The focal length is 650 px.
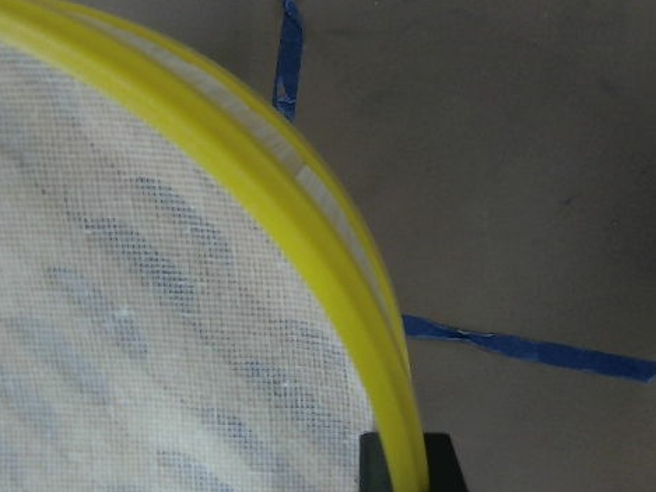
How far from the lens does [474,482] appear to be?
0.955ft

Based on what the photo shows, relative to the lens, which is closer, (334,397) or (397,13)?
(334,397)

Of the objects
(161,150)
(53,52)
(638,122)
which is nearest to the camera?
(53,52)

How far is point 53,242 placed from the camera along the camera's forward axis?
18.4 centimetres

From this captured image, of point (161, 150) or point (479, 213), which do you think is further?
point (479, 213)

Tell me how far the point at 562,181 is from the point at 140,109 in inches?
7.66

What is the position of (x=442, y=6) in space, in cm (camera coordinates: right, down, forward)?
(4.6, -9.6, 25.9)

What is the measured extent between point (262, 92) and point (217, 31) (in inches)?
1.24

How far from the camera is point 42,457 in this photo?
20.8cm

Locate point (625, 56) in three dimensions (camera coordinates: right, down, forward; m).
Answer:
(0.117, -0.075, 0.251)

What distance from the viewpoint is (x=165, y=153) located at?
162 mm

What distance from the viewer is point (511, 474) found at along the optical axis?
28.8cm

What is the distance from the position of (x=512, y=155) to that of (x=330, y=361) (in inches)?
5.50

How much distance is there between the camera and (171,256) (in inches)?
6.96

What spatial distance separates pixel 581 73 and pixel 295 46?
116 mm

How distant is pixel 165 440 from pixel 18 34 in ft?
0.406

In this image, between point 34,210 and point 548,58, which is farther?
point 548,58

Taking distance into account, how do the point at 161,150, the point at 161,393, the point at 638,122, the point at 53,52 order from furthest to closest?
the point at 638,122 → the point at 161,393 → the point at 161,150 → the point at 53,52

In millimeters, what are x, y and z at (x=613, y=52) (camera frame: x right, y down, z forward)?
(112, -76, 251)

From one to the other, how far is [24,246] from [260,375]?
0.076 meters

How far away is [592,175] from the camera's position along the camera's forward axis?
0.260 m

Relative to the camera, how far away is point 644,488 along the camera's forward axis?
27.9cm

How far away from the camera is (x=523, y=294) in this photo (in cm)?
27.3
